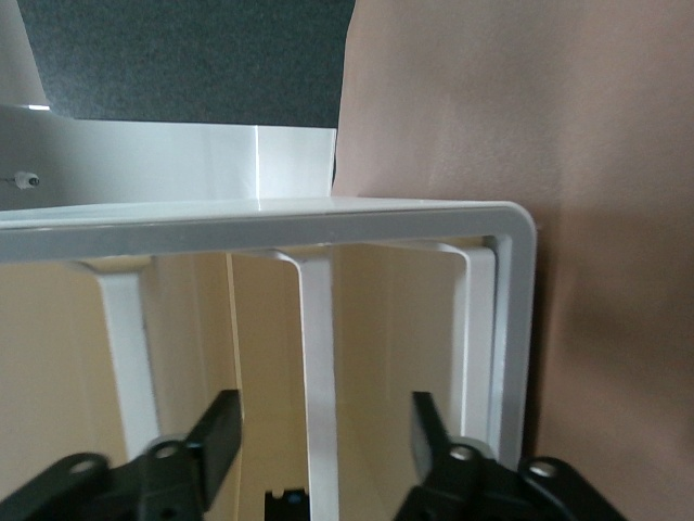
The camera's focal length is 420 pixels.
sensor-to-spot at pixel (16, 277) distance: 174 millimetres.
shallower of the spot at pixel (511, 33) and the spot at pixel (309, 215): The spot at pixel (309, 215).
camera depth of the spot at pixel (509, 237): 163 millimetres.
